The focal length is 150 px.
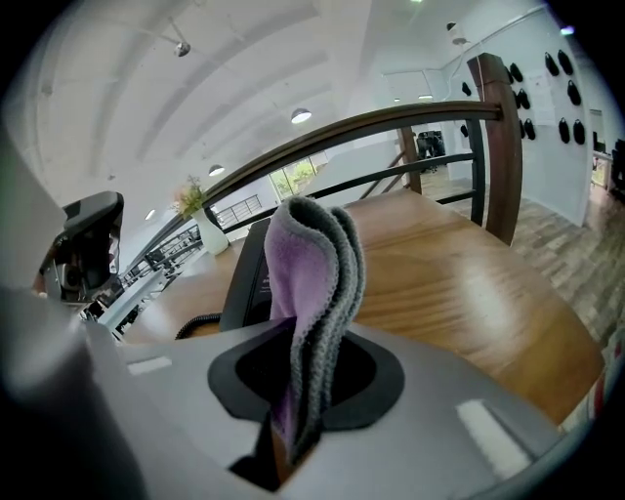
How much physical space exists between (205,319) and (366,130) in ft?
2.56

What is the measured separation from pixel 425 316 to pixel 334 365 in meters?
0.12

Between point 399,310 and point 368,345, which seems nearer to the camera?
point 368,345

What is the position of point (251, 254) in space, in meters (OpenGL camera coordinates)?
(-0.097, -0.011, -0.233)

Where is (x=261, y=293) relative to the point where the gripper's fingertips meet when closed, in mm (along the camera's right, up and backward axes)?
(-57, -6, -75)

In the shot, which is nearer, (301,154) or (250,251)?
(250,251)

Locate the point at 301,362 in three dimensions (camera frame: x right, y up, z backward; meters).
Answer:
(-0.005, -0.065, -0.072)

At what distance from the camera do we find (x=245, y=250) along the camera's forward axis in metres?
0.25

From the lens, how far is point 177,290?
43.1 centimetres

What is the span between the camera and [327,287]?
0.253ft

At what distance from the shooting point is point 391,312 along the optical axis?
0.15 m

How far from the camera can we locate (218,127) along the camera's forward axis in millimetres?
3566

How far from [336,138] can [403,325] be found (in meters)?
0.65

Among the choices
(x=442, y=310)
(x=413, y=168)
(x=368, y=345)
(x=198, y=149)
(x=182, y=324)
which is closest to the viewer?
(x=368, y=345)

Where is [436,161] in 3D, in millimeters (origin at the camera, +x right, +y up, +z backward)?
(577, 397, -508)

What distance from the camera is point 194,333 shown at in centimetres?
21.2

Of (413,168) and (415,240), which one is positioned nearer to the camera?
(415,240)

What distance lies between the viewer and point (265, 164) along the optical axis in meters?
0.59

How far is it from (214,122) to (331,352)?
588.0 cm

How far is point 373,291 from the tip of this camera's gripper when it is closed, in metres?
0.12

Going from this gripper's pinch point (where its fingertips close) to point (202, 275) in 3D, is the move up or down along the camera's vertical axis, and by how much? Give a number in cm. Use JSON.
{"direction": "down", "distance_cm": 4.8}

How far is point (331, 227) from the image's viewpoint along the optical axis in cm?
8.6

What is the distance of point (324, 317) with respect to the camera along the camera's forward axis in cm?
7.6

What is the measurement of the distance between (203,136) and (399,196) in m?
6.02

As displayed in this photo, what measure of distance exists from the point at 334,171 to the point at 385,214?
1.91m

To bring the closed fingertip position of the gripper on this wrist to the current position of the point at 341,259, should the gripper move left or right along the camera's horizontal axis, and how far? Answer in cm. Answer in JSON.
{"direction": "right", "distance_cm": 2.4}

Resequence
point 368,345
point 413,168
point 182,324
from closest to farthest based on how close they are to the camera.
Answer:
point 368,345, point 182,324, point 413,168
